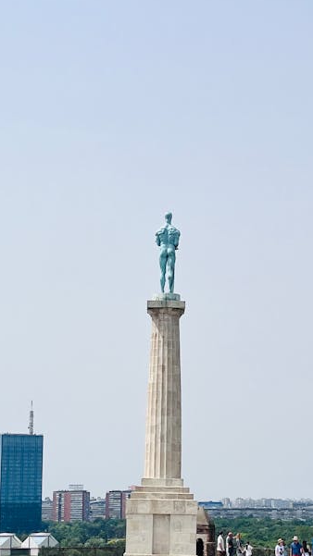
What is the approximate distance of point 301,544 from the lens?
44.1 meters

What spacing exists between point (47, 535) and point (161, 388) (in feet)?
55.6

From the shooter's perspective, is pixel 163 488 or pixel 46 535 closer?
pixel 163 488

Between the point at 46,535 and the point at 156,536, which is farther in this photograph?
the point at 46,535

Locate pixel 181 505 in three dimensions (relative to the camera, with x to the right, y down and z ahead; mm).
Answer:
(914, 8476, 42697)

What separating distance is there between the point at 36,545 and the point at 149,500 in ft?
50.7

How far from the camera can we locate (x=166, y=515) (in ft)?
140

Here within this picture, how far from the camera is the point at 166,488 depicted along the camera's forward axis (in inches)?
1706

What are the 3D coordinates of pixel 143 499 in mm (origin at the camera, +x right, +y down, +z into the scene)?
(-502, 8295, 43024)

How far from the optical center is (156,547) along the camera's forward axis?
42716 mm

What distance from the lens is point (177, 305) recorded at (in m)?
44.4

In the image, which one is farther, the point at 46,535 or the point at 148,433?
the point at 46,535

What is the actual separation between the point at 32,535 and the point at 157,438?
18.8 metres

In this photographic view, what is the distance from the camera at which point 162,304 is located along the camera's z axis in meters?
44.5

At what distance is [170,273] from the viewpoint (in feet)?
149

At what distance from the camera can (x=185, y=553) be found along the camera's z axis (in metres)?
42.6

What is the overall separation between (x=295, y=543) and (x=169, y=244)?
41.7 feet

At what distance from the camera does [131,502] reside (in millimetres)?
42873

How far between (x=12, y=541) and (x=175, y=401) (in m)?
18.7

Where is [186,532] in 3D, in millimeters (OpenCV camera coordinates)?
(1118, 9455, 42606)

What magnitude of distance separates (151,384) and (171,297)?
347 centimetres
